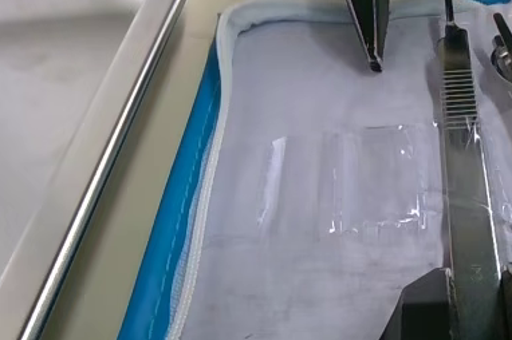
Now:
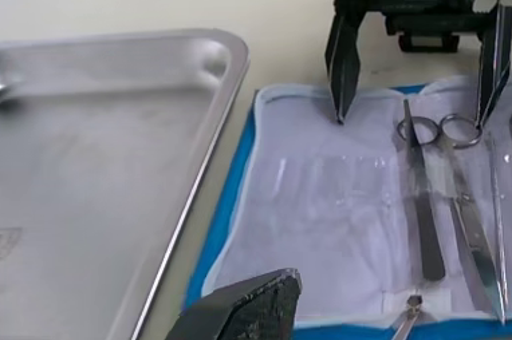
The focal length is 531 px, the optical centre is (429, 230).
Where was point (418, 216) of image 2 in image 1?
out of view
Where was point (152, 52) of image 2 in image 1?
out of view
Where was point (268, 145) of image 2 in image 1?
[247, 111]
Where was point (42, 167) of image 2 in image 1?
out of view
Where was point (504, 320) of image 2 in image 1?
out of view
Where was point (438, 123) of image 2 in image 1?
out of view
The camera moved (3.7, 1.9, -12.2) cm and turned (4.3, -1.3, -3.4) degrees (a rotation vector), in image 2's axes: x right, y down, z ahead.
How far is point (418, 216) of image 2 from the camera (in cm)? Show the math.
Same point in image 1: out of view, so can't triangulate
Depth ≈ 22.4 cm
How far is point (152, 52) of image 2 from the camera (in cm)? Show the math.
Same point in image 1: out of view, so can't triangulate
Depth ≈ 31.9 cm
